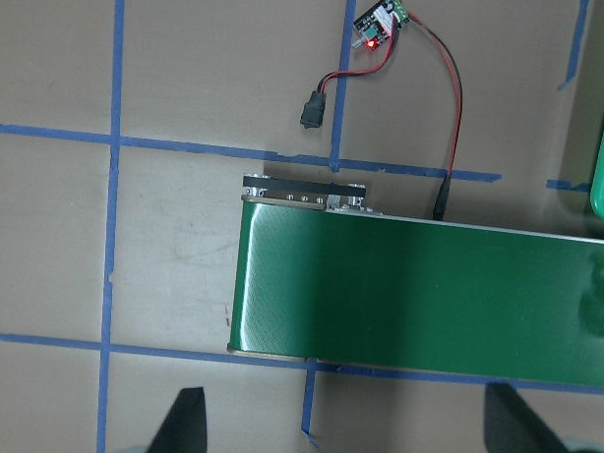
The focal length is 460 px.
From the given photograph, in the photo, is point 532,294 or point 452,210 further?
point 452,210

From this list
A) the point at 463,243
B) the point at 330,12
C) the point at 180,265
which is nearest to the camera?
the point at 463,243

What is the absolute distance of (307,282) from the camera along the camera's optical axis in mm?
443

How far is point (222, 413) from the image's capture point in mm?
540

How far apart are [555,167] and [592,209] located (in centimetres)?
6.5

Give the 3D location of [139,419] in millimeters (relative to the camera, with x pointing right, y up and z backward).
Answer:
(-193, -229, -541)

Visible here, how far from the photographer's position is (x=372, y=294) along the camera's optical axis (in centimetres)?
44.5

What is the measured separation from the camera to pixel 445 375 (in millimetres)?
532

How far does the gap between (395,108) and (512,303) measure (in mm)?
234

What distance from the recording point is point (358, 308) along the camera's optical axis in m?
0.446

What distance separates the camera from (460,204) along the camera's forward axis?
50.7 centimetres

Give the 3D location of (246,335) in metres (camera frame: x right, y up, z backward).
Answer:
(-0.055, -0.108, -0.448)

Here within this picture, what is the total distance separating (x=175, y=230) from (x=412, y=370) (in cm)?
31.8

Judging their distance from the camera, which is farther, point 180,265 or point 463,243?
point 180,265

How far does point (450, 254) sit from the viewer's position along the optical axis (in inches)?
17.38

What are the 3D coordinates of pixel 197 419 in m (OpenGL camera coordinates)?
(-0.031, -0.057, -0.135)

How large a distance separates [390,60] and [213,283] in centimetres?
31.1

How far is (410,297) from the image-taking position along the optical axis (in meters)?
0.446

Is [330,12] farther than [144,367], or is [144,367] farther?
[144,367]

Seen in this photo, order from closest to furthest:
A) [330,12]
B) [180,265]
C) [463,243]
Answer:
1. [463,243]
2. [330,12]
3. [180,265]

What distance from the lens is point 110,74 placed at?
0.488 m

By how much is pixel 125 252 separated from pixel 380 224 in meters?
0.285

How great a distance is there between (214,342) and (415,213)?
0.273m
